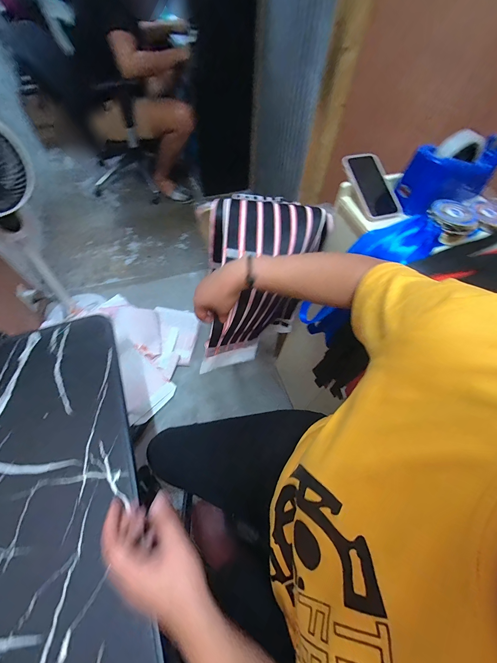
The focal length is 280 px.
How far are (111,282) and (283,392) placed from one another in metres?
1.069

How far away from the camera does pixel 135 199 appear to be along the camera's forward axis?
5.863 ft

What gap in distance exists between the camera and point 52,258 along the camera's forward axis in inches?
57.31

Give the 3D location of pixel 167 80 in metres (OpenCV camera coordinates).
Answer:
(-0.467, -1.455, 1.624)

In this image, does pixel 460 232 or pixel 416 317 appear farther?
pixel 460 232

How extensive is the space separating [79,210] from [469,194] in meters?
2.085

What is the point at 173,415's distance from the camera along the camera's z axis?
3.621 ft

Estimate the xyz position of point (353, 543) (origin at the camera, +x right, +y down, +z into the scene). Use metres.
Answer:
(0.088, 0.177, 0.234)

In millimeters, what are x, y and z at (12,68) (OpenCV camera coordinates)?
(-1460, -1628, 1734)

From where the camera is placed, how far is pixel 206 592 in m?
0.292

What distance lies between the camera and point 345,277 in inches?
16.46

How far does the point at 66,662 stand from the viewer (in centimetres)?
30.4

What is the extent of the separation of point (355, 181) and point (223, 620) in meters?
0.693

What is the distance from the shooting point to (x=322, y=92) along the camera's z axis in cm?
108.3

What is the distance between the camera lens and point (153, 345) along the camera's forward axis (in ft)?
3.858

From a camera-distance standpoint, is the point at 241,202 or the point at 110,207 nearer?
the point at 241,202

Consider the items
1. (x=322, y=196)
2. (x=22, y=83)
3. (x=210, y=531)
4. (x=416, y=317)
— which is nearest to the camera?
(x=416, y=317)

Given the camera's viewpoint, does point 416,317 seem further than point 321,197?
No

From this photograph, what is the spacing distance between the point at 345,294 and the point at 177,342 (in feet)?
3.025

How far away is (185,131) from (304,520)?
199.9 centimetres

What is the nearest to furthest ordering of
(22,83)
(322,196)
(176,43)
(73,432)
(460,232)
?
(73,432) < (460,232) < (322,196) < (176,43) < (22,83)

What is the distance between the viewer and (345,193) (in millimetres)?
572

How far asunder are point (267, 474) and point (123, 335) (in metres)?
0.819
